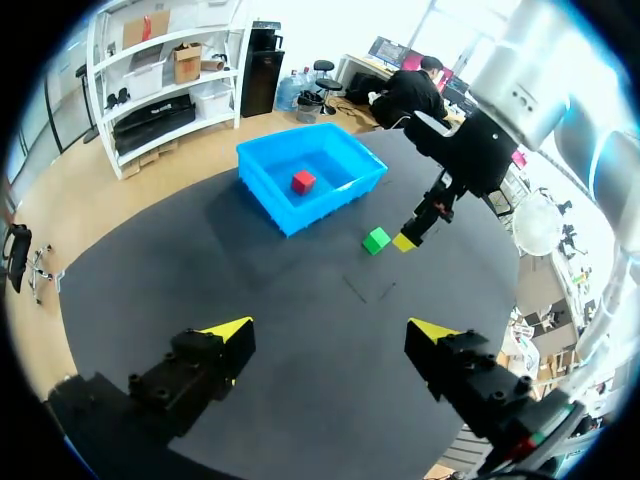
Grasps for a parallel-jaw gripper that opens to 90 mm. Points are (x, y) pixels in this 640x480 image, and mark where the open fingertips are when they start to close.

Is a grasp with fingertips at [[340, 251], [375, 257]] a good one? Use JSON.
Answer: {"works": false, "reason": "finger_hits_object"}

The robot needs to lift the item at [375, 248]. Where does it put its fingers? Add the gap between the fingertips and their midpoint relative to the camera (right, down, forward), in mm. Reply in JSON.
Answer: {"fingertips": [[353, 244], [393, 245]], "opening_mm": 80, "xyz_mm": [76, 0, 352]}

